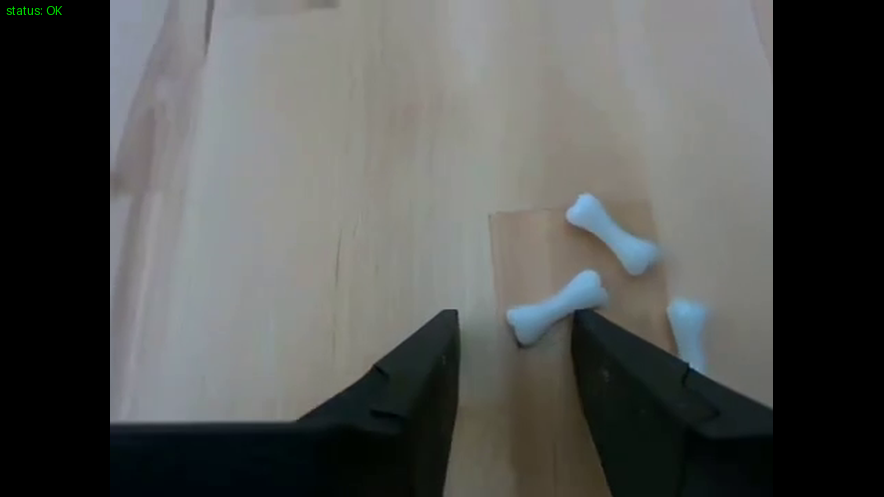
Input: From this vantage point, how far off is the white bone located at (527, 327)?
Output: About 108 millimetres
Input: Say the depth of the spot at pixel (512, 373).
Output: About 107 millimetres
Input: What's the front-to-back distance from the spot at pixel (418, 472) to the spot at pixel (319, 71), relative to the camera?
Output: About 78 millimetres
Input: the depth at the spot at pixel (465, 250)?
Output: About 118 millimetres
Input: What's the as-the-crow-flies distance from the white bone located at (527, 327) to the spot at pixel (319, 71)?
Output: About 102 millimetres
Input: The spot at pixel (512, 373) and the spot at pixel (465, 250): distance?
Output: About 33 millimetres
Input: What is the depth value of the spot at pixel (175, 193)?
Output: About 135 millimetres
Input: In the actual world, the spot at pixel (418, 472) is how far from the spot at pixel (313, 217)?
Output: About 81 millimetres
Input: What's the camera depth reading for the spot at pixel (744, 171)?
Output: About 114 millimetres
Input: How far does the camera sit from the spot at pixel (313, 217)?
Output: About 127 millimetres
